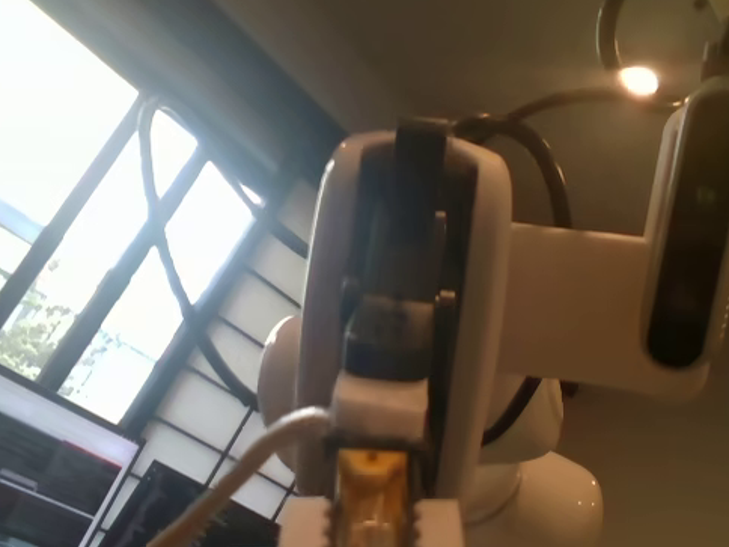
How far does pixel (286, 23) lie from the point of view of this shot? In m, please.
2.892 meters.

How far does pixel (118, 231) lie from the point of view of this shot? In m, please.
2.845 meters.

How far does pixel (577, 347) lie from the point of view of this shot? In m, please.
0.300 meters.

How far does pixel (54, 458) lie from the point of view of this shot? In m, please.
2.122 meters.

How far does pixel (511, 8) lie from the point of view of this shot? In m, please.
2.452 meters.

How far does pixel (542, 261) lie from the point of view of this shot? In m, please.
0.302 meters.

